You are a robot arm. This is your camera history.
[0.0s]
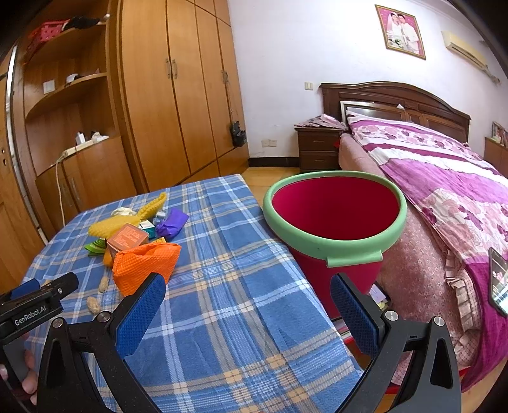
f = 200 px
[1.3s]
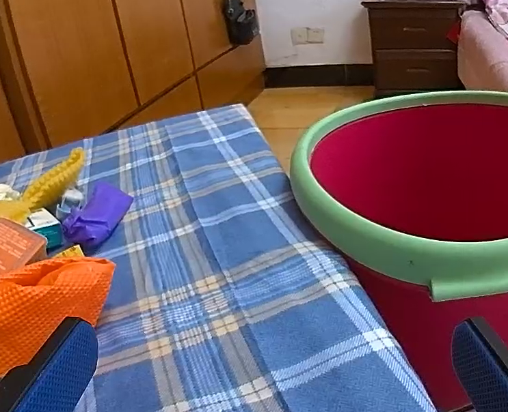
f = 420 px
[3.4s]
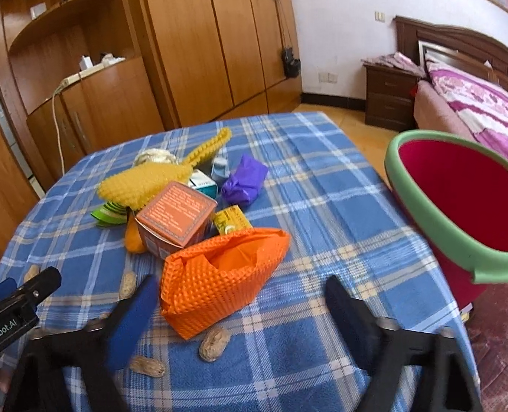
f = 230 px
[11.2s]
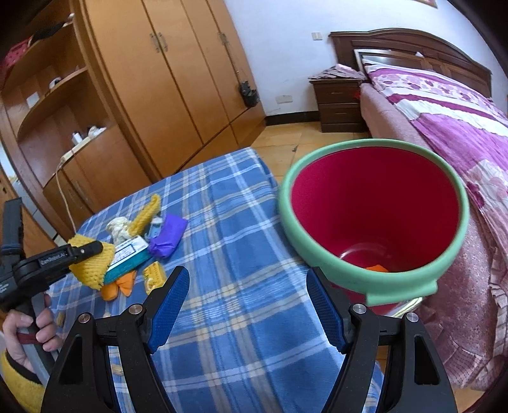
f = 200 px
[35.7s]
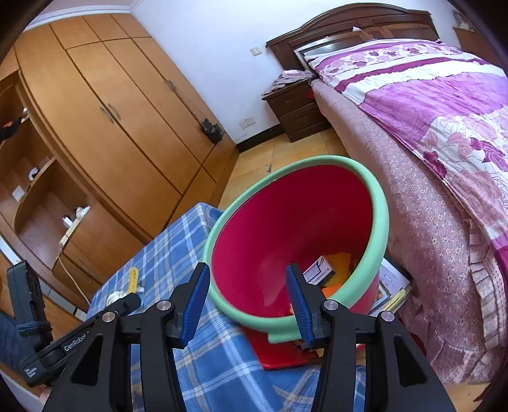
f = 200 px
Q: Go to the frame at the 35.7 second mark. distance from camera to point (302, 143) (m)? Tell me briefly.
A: Maybe 1.618 metres.
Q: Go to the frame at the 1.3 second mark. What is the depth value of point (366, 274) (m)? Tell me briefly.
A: About 0.254 metres from the camera.
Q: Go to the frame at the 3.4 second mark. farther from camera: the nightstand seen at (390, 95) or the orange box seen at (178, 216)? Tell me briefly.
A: The nightstand is the more distant one.
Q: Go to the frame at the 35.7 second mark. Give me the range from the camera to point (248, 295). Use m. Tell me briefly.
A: Point (248, 295) sits about 0.300 metres away.
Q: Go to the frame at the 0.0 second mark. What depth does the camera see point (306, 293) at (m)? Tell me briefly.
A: That's 0.188 metres.
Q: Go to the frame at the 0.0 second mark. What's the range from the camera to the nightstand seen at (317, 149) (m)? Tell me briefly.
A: It's roughly 1.717 metres from the lens.
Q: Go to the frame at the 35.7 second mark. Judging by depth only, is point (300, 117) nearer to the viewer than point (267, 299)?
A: No
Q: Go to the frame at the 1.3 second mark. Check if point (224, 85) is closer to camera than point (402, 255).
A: No
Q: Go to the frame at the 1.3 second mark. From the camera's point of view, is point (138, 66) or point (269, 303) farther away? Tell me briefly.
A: That would be point (138, 66).
